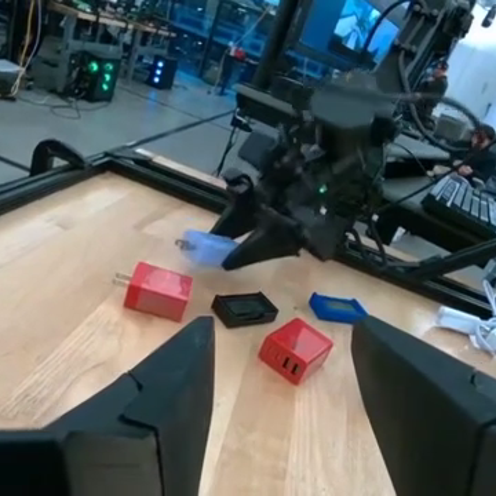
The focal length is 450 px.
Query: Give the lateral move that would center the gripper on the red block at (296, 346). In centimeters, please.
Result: right 3.9 cm
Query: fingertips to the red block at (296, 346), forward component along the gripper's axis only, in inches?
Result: 9.8 in
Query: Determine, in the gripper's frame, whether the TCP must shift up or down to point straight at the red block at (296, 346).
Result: down
